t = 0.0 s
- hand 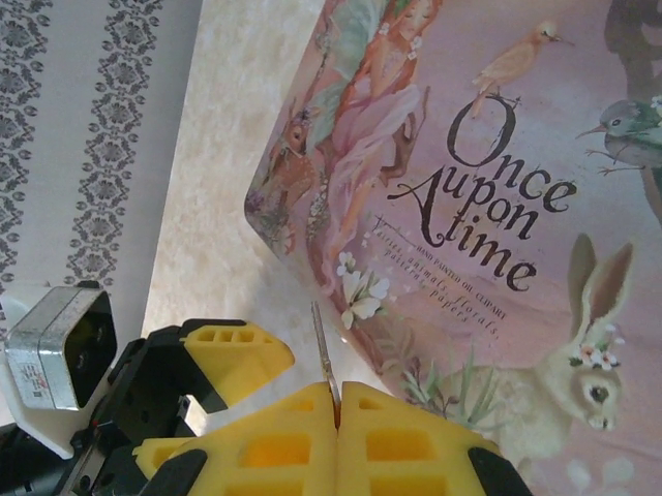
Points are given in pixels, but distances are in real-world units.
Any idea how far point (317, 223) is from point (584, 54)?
Somewhere around 0.135 metres.

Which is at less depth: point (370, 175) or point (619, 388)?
Point (619, 388).

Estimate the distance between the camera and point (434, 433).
Roughly 0.068 metres.

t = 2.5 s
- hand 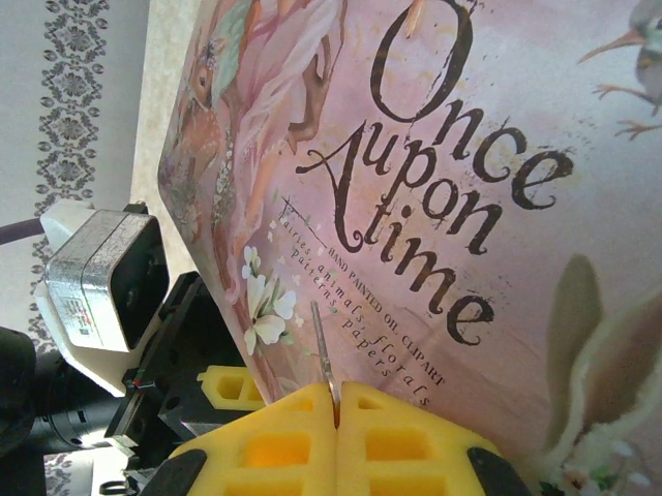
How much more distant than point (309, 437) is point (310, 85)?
Looks like 0.048 metres.

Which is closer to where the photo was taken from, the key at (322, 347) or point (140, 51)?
The key at (322, 347) is nearer the lens.

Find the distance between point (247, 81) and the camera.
Somewhere near 0.145 metres.

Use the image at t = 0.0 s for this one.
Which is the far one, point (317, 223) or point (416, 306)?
Point (317, 223) is farther.

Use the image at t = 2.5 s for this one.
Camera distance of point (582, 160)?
Depth: 0.063 metres.

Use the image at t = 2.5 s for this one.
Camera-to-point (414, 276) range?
That's 0.087 metres.

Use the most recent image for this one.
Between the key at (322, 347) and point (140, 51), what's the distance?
Just about 0.643 metres.

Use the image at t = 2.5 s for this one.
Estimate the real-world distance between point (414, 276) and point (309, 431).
About 0.038 metres.

